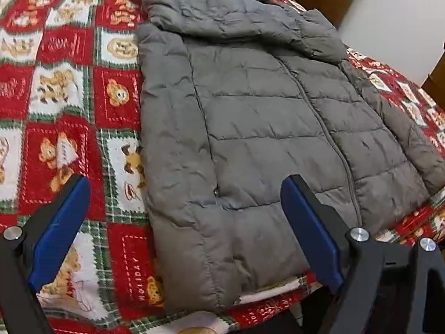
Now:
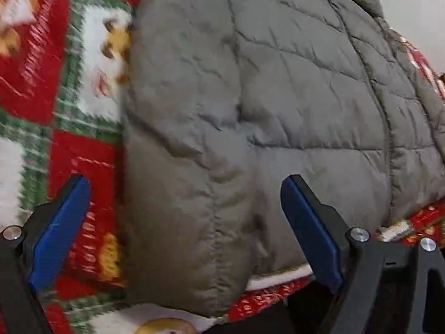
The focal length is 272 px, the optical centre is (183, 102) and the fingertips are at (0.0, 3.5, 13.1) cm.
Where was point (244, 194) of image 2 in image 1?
[223, 242]
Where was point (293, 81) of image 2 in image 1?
[255, 159]
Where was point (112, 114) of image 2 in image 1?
[139, 208]
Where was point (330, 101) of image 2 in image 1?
[288, 165]
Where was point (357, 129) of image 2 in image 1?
[315, 178]
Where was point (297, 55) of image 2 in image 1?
[258, 138]
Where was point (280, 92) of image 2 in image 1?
[245, 171]
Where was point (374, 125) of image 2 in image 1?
[333, 169]
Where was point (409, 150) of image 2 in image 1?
[377, 175]
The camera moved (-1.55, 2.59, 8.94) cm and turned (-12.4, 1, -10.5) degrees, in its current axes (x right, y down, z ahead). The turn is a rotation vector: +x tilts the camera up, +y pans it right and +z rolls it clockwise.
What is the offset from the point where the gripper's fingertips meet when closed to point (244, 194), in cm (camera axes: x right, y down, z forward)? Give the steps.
Match in image 1: (223, 242)
Lens distortion: large, but it mostly cancels out here
Corrected for the turn = (223, 242) rotated by (12.4, -1, 10.5) degrees = (196, 178)
Shift in x = 196 - 244 = -48 px
Pixels from centre = 196 - 183 = 13 px
Depth = (focal length * move right - pixels from centre * move ahead) / shift = (272 * (-1.55) - 13 * 8.94) / (-48) = (-421.6 - 116.22) / (-48) = -537.82 / (-48) = 11.2 cm
Right of the camera: about 2.6 cm
Down from the camera: about 4.0 cm
Offset = (right, down, depth) - fingertips = (2.6, 4.0, 11.2) - (0.0, 3.5, 13.1) = (2.6, 0.5, -1.9) cm
Would the fingertips close on that exact spot? maybe
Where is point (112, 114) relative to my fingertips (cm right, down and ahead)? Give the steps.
Match in image 1: (139, 208)
Lens distortion: too large to triangulate
Depth by eye: about 13.7 cm
Right of the camera = (x - centre x) * depth / focal length = (112 - 183) * 13.7 / 272 = -3.6 cm
Down from the camera = (y - centre y) * depth / focal length = (114 - 102) * 13.7 / 272 = 0.6 cm
Offset = (right, down, depth) - fingertips = (-3.6, 0.6, 13.7) - (0.0, 3.5, 13.1) = (-3.6, -2.9, 0.6) cm
Would the fingertips close on that exact spot? no
